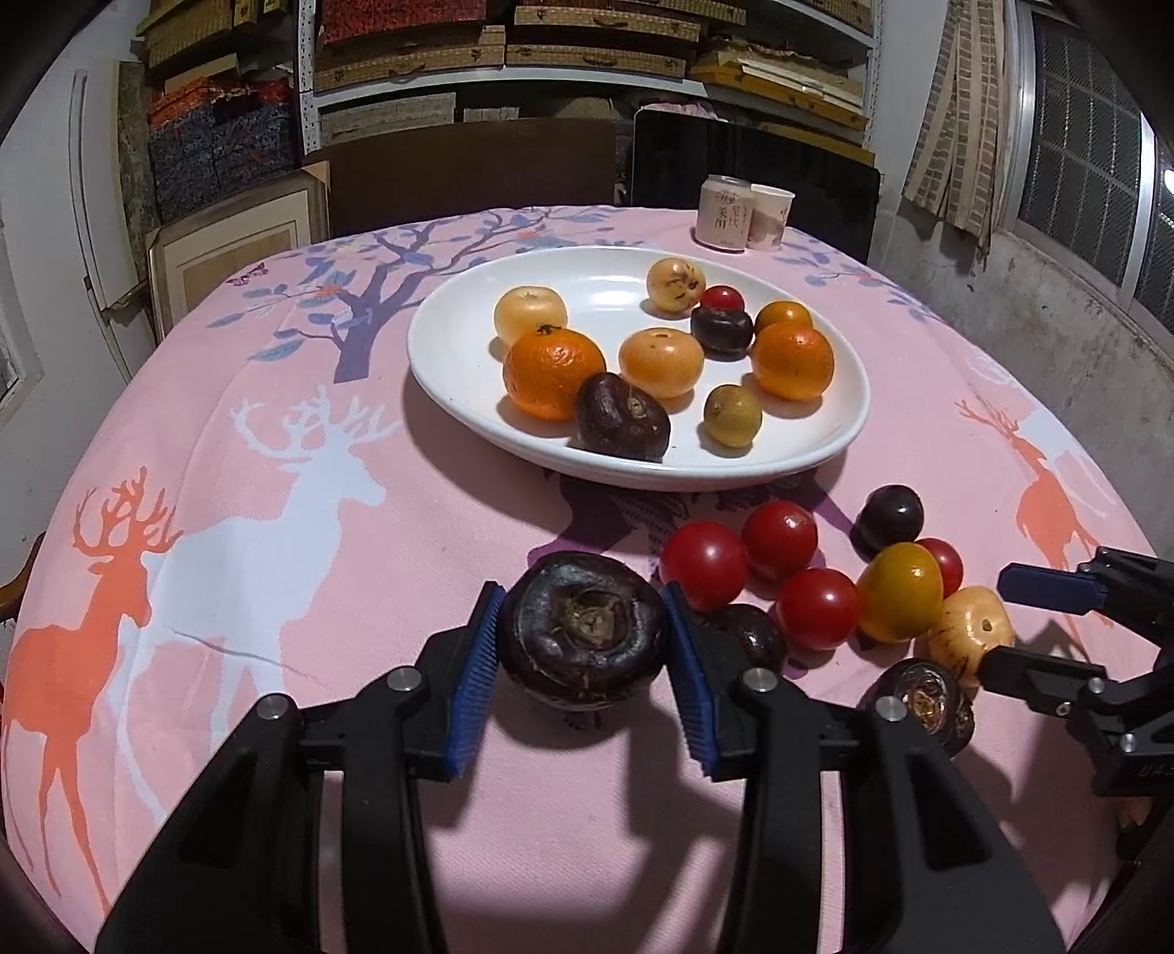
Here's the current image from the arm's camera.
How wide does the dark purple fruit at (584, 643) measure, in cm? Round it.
4
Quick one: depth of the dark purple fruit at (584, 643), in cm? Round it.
10
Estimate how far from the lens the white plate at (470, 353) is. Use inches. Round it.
10
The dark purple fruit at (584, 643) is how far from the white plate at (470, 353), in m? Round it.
0.19
